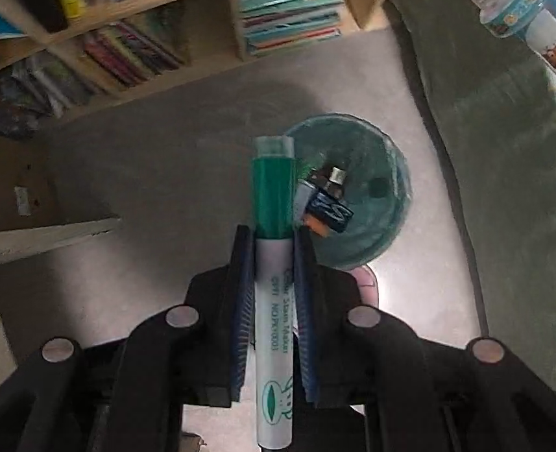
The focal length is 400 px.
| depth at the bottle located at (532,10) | 9 cm |
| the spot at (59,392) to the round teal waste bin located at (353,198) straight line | 74 cm |
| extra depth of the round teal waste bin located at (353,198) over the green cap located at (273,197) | 66 cm |
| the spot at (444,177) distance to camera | 87 cm |
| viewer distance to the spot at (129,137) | 83 cm |
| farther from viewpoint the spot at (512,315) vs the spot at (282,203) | the spot at (512,315) |
